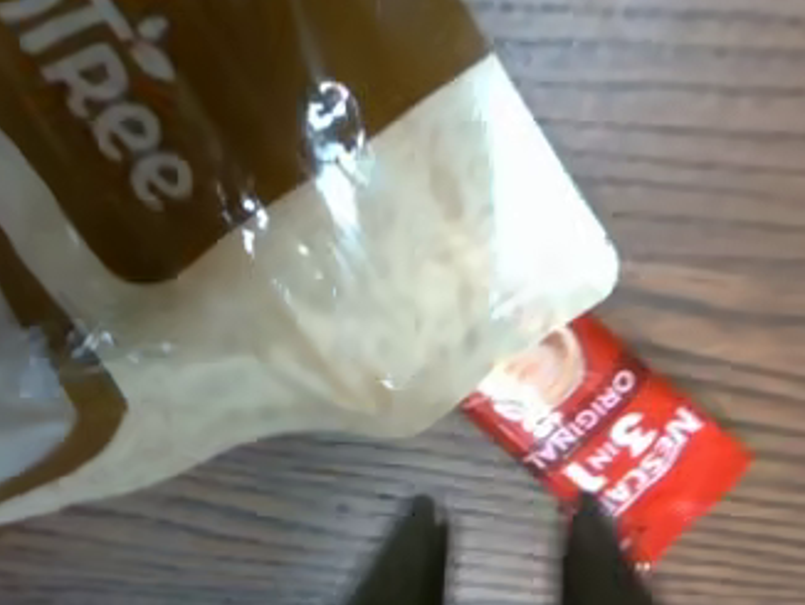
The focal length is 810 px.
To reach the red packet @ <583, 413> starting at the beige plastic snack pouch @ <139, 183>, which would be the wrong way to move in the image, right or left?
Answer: left
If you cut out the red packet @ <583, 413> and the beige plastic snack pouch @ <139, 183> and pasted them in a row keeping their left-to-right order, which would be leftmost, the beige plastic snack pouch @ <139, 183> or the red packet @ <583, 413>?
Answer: the beige plastic snack pouch
